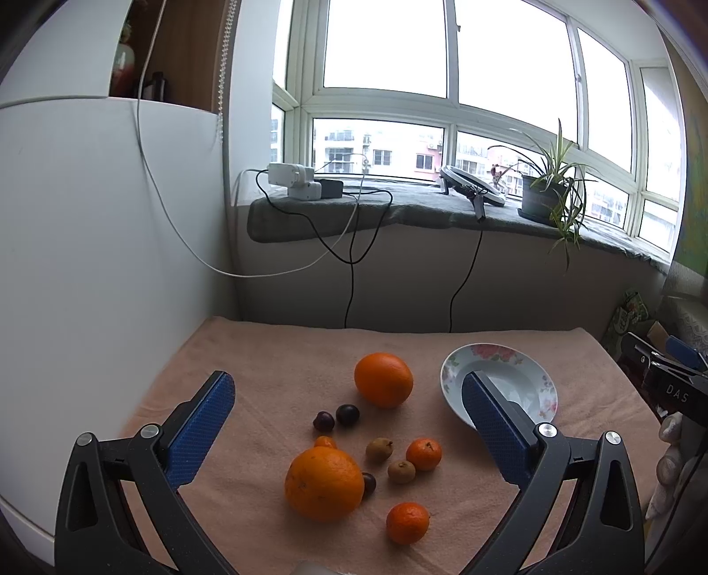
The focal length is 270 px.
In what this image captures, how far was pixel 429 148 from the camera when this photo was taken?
1.157 m

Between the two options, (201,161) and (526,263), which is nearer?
(201,161)

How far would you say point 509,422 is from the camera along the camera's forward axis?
69 millimetres

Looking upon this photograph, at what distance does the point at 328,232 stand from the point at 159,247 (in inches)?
12.56

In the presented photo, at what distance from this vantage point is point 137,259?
0.889ft

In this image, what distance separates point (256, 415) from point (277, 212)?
15.22 inches

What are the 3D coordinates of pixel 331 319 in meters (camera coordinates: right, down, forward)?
(-0.038, 0.057, 0.613)

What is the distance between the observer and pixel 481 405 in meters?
0.086

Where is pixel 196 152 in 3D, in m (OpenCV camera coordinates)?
(-0.263, -0.246, 0.370)

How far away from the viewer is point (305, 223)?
20.71 inches

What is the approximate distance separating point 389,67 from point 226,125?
99.0cm

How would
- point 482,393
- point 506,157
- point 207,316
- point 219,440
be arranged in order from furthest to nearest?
point 506,157 > point 207,316 > point 219,440 > point 482,393

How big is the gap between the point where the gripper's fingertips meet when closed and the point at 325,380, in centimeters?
24.5

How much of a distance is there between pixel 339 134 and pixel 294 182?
828mm

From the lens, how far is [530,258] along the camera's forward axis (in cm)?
54.0

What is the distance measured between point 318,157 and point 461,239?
0.938 meters

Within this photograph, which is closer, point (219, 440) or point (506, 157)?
point (219, 440)

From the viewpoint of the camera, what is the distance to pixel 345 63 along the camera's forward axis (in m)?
0.938

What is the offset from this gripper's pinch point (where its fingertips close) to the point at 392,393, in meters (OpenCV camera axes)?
(0.050, 0.079, 0.164)

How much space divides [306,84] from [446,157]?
0.755 meters

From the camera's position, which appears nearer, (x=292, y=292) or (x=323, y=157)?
(x=292, y=292)

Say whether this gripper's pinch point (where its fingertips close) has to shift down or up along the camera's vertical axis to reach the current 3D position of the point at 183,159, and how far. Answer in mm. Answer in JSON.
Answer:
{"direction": "up", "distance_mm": 251}

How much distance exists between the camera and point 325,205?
51.6cm

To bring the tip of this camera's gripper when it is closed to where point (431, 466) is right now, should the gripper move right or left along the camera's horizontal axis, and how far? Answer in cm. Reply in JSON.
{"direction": "right", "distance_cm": 8.4}

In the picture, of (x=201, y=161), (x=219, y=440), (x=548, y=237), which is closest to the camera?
(x=219, y=440)

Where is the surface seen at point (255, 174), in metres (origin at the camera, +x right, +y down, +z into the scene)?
(-0.224, -0.289, 0.582)

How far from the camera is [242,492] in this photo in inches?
7.90
